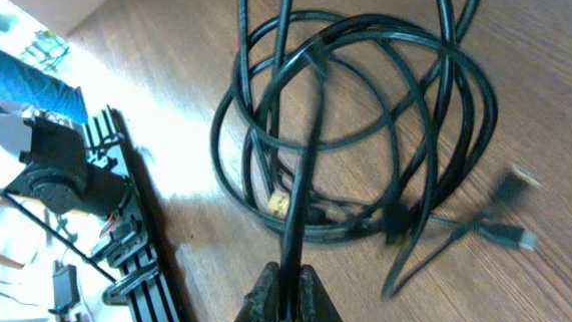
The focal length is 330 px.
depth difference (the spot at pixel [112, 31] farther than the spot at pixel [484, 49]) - 34 centimeters
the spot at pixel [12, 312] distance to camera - 152 centimeters
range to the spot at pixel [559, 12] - 36 centimeters
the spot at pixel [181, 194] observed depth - 47 centimeters
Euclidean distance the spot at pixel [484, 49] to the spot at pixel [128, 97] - 57 centimeters
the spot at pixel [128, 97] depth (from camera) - 60 centimeters
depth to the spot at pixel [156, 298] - 39 centimeters
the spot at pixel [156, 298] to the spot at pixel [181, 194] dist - 14 centimeters
